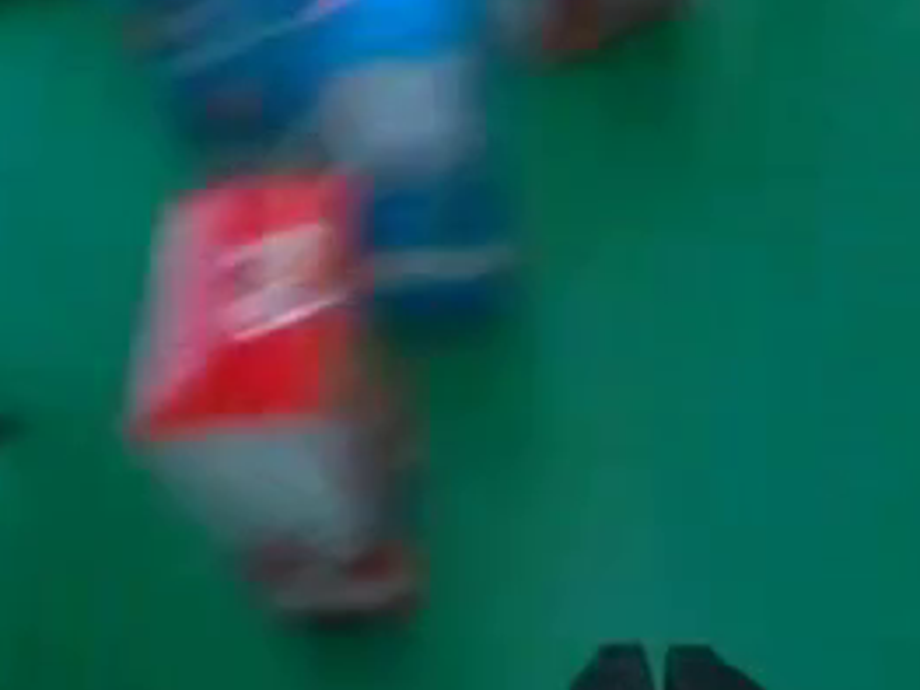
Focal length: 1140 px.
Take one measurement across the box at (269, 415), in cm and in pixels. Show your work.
Real size ≈ 12.4 cm
Opposite edges: (218, 186), (313, 613)
Apparent size = √((313 − 218)² + (613 − 186)²) = 437 px
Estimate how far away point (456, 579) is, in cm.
36.1
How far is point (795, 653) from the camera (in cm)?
34.1
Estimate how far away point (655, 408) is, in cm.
38.7
